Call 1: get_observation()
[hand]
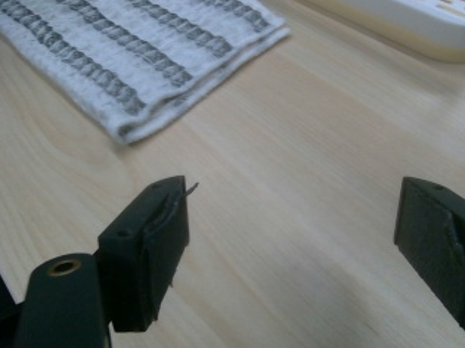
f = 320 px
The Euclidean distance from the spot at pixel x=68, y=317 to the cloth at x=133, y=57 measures 195 mm.
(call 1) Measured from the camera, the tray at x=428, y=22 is 180 mm away.
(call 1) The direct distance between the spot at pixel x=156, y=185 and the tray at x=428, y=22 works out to 188 mm.
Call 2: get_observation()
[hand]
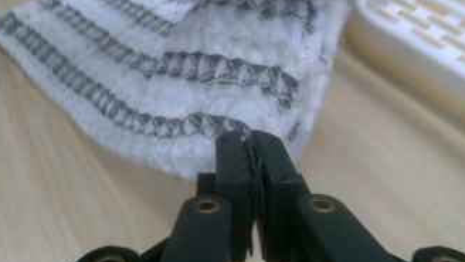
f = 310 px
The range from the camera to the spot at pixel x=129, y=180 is 158 mm.
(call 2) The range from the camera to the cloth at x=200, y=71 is 127 mm.
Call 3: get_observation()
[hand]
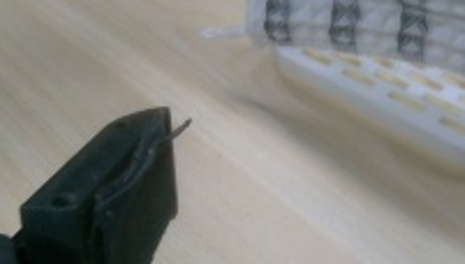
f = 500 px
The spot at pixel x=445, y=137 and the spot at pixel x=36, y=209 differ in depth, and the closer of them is the spot at pixel x=36, y=209.
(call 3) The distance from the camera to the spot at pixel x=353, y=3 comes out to 227 mm.
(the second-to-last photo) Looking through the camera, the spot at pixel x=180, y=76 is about 131 mm away.
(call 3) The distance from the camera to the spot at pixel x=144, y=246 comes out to 86 mm.
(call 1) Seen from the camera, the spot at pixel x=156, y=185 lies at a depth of 93 mm.
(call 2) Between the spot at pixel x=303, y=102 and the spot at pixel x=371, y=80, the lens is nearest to the spot at pixel x=303, y=102.
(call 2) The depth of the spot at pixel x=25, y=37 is 214 mm.
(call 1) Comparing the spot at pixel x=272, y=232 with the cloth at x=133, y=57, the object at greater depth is the cloth at x=133, y=57.
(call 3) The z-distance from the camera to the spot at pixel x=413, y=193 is 236 mm.
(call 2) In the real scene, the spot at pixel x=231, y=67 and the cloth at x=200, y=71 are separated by 14 mm, point to point.
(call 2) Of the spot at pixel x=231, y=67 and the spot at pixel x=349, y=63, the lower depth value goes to the spot at pixel x=231, y=67.
